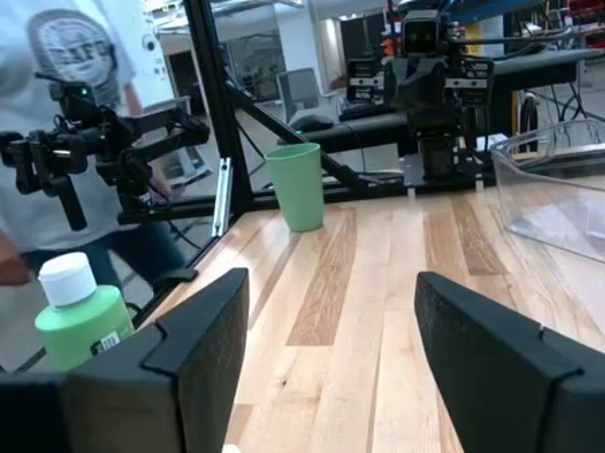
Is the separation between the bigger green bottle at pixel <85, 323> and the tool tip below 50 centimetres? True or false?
true
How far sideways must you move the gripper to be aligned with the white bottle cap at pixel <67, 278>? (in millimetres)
Roughly 139 millimetres left for the white bottle cap at pixel <67, 278>.
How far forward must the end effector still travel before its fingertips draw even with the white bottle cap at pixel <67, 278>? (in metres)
0.122 metres ahead.
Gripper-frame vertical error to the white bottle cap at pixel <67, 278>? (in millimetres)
In the end effector's frame, the vertical correction needed to align with the white bottle cap at pixel <67, 278> is 65 millimetres down.
